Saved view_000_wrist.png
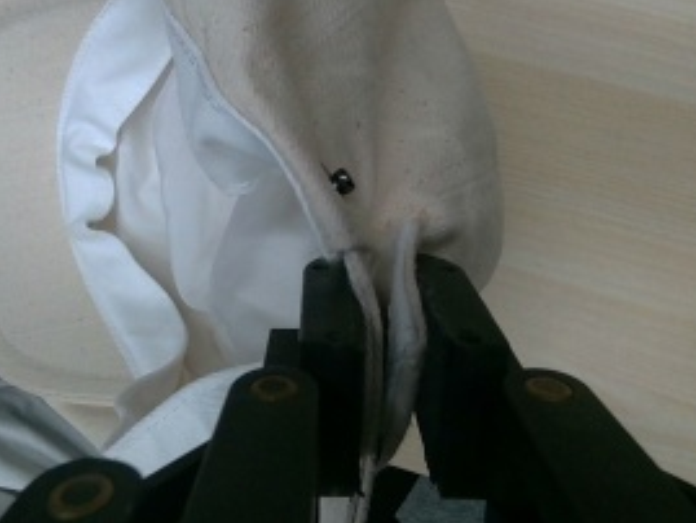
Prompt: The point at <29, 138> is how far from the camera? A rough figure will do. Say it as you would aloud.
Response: twenty-four centimetres

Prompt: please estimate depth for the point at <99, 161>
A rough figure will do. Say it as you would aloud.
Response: twenty-three centimetres

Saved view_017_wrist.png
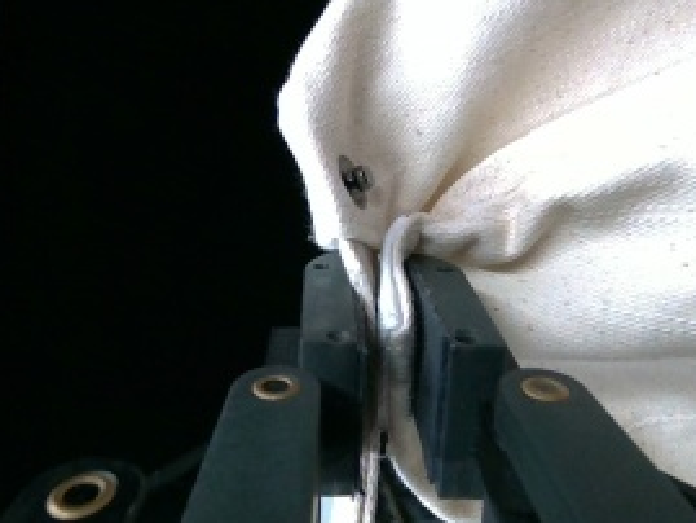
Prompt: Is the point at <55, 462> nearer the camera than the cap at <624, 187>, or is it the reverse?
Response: the cap at <624, 187>

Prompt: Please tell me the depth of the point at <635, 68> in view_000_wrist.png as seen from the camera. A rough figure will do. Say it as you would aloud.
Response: twenty-two centimetres

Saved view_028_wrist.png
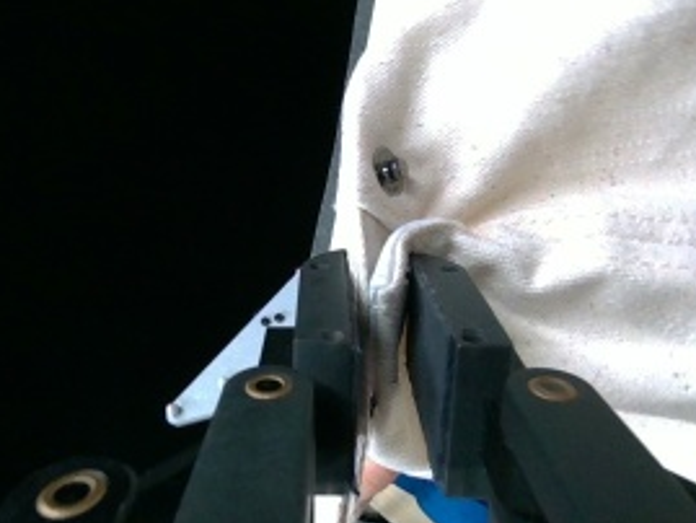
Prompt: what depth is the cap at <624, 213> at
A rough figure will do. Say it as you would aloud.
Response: sixteen centimetres

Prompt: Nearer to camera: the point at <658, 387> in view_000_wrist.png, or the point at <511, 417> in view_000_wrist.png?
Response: the point at <511, 417> in view_000_wrist.png

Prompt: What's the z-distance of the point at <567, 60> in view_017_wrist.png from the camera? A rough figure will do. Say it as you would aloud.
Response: sixteen centimetres

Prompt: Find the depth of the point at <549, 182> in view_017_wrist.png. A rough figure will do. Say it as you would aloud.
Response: sixteen centimetres

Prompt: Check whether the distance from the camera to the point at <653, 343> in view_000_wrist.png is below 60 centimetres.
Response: yes

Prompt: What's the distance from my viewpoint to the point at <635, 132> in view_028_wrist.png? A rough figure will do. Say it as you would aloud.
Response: sixteen centimetres

